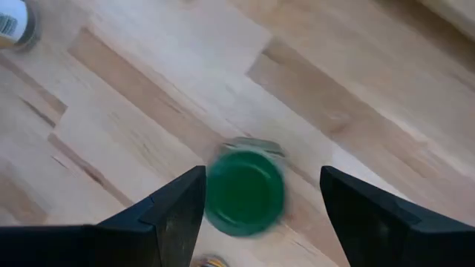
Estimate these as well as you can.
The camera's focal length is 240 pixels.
sideways + vertical offset from gripper axis to the green-lidded jar at pixel 245,188
Report lengths in centimetres. Just the number. Count right and down as positive.
Answer:
(-0.9, 0.8)
At what distance from the camera does the green-lidded jar at pixel 245,188 appear? Report lengths in centimetres. Just the number.
Answer:
11.4
